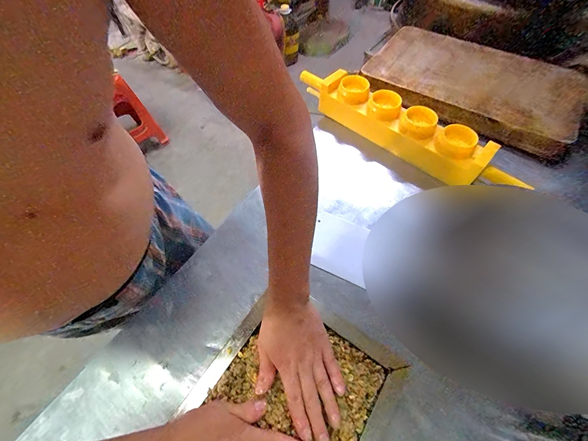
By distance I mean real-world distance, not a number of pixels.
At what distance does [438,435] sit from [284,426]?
0.777ft

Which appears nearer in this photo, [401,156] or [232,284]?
[232,284]

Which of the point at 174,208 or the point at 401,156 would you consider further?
the point at 401,156

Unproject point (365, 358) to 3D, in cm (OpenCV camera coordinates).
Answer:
(11.0, 21.2, 40.3)

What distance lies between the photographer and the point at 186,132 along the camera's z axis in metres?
1.914

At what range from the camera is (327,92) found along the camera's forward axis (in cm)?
68.8

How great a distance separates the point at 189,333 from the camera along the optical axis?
0.459 metres

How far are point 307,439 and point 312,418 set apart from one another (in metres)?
0.023

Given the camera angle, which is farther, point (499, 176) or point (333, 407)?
point (499, 176)

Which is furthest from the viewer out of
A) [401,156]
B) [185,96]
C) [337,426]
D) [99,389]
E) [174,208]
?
[185,96]

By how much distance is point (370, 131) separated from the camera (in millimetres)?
674

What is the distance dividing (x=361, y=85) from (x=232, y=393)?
71.3cm

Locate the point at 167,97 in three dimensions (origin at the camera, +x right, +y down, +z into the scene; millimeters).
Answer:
(-897, -876, 1866)

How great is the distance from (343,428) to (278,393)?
9.7 cm

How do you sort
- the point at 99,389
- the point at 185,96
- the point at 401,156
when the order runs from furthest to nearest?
the point at 185,96 → the point at 401,156 → the point at 99,389

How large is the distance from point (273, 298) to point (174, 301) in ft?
0.721

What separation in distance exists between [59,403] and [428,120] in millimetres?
898

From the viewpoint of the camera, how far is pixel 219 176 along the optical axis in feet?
6.404

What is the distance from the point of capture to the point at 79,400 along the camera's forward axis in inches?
16.57

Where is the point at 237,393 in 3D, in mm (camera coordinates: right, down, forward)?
(-80, 247, 374)

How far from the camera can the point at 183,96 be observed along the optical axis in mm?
1892

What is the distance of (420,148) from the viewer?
618 millimetres

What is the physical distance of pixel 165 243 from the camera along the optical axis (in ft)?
1.702
